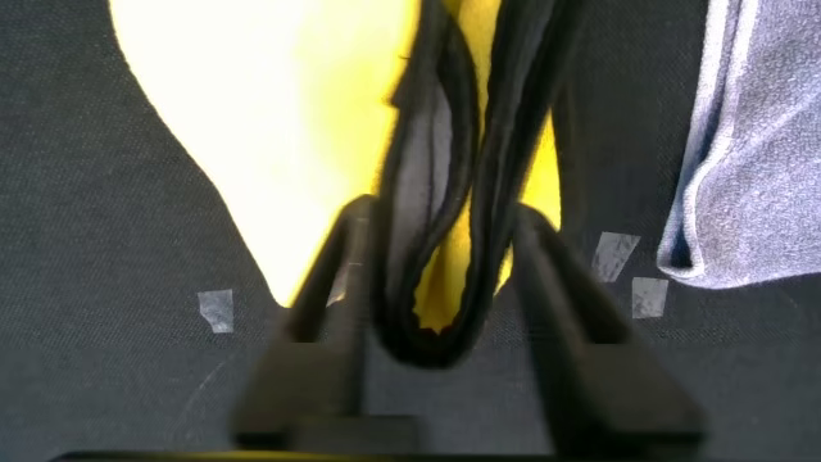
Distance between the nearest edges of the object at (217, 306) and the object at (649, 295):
21.0 cm
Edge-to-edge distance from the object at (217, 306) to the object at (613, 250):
18.5 cm
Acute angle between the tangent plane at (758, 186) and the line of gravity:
87°
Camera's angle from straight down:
23°
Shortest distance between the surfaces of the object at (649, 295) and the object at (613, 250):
1.0 cm
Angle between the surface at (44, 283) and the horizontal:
0°
